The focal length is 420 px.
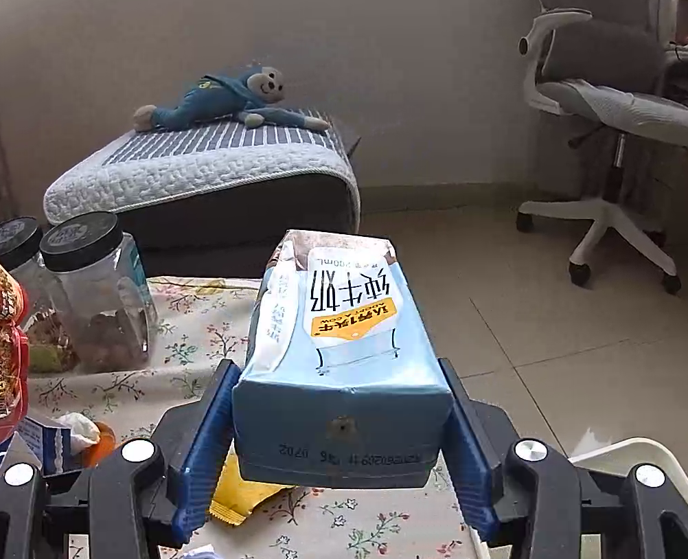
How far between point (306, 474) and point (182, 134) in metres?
0.88

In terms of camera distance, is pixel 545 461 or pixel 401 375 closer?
pixel 545 461

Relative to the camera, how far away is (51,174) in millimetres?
1132

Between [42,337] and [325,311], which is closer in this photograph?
[325,311]

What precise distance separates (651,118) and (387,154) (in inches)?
31.89

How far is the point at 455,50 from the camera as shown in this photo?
1.14 metres

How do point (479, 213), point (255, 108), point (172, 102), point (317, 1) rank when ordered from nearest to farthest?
point (255, 108) < point (317, 1) < point (172, 102) < point (479, 213)

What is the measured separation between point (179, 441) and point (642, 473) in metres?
0.10

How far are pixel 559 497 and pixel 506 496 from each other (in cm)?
1.0

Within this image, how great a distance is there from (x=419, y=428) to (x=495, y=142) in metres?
1.42

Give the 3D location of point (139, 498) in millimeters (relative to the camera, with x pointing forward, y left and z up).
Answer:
(63, 37, -40)

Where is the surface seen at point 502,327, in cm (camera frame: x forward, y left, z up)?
(88.3, -34.8, -10.6)

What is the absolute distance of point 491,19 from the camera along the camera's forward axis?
1.09 m

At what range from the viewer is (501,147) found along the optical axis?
133.5 cm

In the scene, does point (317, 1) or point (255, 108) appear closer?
point (255, 108)

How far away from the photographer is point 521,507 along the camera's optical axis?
2.52 inches

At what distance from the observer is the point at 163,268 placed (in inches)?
27.22

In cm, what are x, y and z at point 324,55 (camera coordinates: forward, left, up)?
(110.7, 5.5, 64.7)

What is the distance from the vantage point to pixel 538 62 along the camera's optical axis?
3.349ft

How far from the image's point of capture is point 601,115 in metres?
0.79

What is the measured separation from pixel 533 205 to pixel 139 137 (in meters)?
1.15

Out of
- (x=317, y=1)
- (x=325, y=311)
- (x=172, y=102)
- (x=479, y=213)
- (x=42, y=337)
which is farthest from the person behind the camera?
(x=479, y=213)

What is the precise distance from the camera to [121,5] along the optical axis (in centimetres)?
91.1
